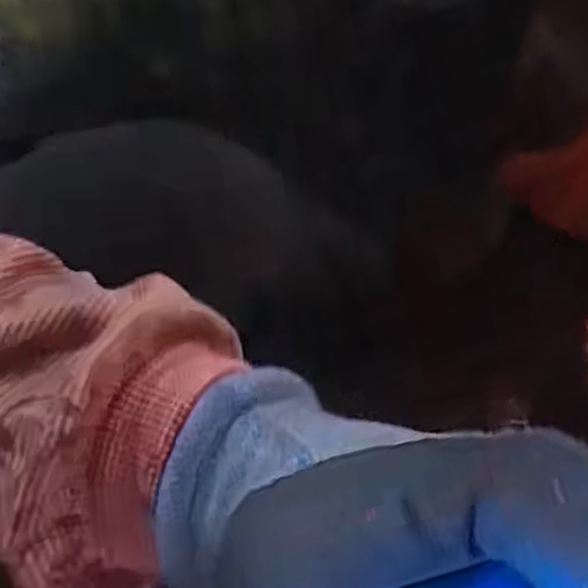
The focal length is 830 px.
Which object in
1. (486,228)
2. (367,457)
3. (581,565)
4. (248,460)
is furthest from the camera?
(486,228)

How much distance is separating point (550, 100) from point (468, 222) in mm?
136

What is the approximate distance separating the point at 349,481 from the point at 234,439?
0.125ft

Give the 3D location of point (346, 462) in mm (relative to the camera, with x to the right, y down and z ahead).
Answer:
(12, 39, 196)

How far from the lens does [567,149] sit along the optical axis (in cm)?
53.7

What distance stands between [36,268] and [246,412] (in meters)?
0.102

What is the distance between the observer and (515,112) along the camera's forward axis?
61.2 centimetres

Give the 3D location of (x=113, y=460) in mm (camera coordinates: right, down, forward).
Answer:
(-48, 44, 233)

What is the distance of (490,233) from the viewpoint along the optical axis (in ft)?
2.303

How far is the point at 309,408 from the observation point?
232 mm

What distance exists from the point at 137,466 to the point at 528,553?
0.113 m

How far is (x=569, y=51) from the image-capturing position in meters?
0.562

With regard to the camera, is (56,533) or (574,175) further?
(574,175)

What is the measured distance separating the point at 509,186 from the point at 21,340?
40.5cm

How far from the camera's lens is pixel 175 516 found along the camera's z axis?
22.6 centimetres

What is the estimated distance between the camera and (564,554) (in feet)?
0.499

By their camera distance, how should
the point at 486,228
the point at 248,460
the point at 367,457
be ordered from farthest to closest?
1. the point at 486,228
2. the point at 248,460
3. the point at 367,457

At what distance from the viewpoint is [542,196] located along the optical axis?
22.43 inches

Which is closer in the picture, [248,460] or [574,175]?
[248,460]

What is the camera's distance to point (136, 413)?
23.3 cm

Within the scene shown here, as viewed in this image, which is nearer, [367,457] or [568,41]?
[367,457]

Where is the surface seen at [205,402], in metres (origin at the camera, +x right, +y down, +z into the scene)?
(-0.023, 0.028, 0.225)
